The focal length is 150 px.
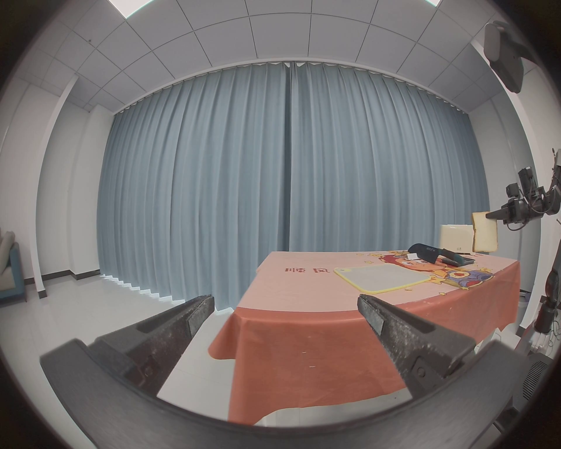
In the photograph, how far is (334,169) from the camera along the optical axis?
4.153 feet

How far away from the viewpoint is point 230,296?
4.450 feet

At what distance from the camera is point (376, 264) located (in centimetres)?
51.4

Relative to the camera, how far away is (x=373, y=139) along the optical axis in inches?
48.04

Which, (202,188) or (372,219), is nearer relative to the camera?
(372,219)

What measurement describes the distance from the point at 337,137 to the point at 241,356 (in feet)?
5.22

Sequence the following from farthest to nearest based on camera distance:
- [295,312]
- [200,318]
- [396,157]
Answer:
[396,157] > [295,312] > [200,318]

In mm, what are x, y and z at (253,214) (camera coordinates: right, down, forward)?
(-227, -87, 1297)

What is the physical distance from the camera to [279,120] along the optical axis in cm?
127.9

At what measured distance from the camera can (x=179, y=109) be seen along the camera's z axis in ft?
4.51

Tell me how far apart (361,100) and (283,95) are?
85.0 cm

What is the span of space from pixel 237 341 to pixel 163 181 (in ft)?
5.88

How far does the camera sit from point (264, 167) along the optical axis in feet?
4.23

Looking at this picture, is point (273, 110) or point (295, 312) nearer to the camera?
point (295, 312)

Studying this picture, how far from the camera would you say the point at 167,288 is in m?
1.36

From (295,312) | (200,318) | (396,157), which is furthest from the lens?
(396,157)

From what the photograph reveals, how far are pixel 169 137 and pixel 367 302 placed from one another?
2167 millimetres

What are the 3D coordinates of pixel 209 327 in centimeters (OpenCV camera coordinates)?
(-59.9, 87.8, 106.7)

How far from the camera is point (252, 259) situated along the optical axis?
129.5cm

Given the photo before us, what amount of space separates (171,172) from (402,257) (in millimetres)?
2018

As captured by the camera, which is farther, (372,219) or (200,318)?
(372,219)

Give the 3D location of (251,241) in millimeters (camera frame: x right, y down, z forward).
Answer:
(-249, 143, 1305)

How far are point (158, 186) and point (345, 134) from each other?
2.01 meters
